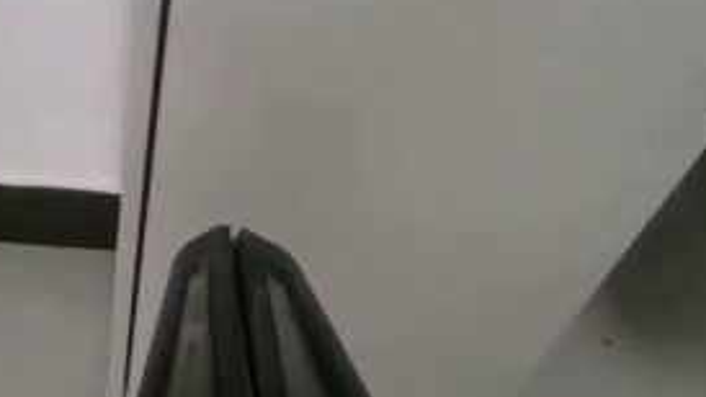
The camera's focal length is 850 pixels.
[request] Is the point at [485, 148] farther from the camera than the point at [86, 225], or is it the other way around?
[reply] The point at [86, 225]
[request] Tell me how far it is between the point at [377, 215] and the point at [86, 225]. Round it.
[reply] Approximately 40 cm
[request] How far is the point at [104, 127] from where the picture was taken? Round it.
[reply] Approximately 68 cm
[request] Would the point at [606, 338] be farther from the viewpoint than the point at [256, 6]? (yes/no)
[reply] Yes
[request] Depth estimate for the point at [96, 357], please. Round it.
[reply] Approximately 68 cm
